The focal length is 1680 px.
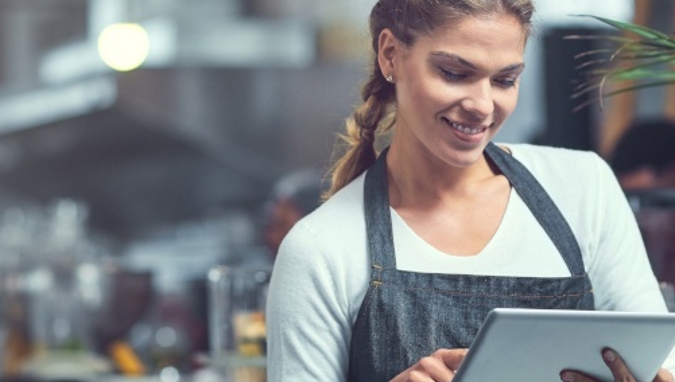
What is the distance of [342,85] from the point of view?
6.53 m

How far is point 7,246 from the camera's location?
430 cm

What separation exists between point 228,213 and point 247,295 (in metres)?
3.79

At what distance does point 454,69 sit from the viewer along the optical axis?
173 centimetres

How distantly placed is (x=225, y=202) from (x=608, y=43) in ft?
8.76

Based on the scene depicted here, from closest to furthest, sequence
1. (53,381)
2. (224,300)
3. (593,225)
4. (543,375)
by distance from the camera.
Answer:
(543,375)
(593,225)
(224,300)
(53,381)

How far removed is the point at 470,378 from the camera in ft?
4.95

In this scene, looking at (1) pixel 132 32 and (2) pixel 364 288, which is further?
(1) pixel 132 32

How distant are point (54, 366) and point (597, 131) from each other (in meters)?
1.96

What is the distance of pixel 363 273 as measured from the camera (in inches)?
70.5

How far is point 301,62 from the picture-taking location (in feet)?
22.2

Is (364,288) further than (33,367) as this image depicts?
No

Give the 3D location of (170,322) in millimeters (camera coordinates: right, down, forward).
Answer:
(-512, 402, 5108)

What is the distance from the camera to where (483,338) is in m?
1.47

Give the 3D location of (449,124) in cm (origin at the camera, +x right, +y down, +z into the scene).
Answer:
(12, -7, 175)

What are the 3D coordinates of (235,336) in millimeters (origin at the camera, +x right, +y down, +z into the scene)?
(-182, 260, 2971)

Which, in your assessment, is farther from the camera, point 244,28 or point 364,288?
point 244,28

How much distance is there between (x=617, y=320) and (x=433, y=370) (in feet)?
0.63

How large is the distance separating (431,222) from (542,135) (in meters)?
2.43

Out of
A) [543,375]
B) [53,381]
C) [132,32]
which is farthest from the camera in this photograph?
[132,32]

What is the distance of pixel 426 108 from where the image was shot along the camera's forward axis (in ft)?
5.75

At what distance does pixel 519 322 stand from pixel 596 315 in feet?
0.23

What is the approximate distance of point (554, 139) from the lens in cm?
403
